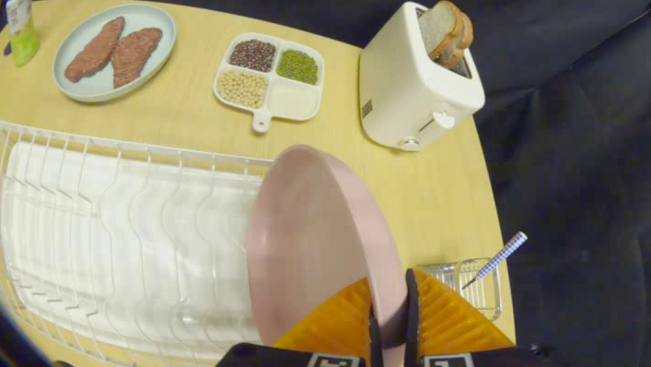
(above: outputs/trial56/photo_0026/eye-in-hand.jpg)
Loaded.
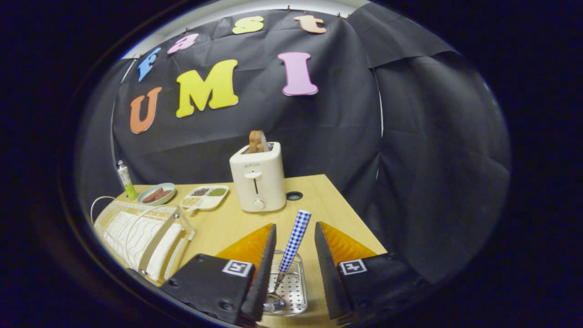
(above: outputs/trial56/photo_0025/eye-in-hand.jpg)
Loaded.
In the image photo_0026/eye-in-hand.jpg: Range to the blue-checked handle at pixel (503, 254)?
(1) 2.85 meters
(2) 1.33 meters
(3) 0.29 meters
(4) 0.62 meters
3

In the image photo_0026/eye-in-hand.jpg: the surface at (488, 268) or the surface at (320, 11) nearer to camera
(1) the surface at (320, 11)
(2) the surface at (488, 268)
2

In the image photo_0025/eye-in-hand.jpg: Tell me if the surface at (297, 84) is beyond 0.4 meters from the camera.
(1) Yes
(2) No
1

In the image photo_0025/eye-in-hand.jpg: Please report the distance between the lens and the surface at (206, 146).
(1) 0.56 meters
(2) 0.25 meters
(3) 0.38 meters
1

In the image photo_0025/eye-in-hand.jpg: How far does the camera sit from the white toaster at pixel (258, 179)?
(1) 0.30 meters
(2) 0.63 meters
1

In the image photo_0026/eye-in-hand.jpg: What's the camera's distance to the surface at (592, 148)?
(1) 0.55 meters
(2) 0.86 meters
1

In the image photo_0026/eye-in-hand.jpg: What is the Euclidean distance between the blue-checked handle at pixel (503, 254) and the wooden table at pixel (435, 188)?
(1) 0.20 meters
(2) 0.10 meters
1

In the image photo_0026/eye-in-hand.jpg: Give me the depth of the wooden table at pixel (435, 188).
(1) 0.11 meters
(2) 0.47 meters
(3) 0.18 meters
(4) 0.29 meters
2

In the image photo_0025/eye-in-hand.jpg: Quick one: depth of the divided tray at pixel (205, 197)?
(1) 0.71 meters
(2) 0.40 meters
2

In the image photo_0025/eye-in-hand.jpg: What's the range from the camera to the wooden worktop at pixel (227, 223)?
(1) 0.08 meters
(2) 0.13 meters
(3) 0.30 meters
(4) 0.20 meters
3

